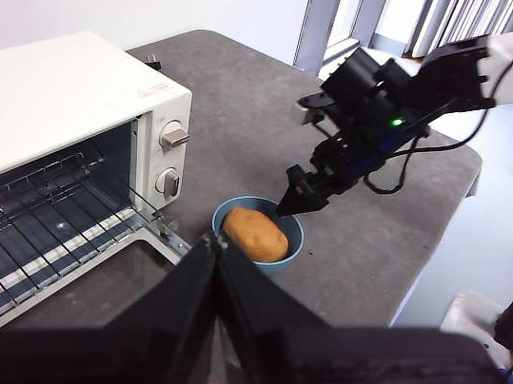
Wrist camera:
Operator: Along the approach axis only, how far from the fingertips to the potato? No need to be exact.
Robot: Roughly 380 millimetres.
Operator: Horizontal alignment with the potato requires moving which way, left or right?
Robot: Right.
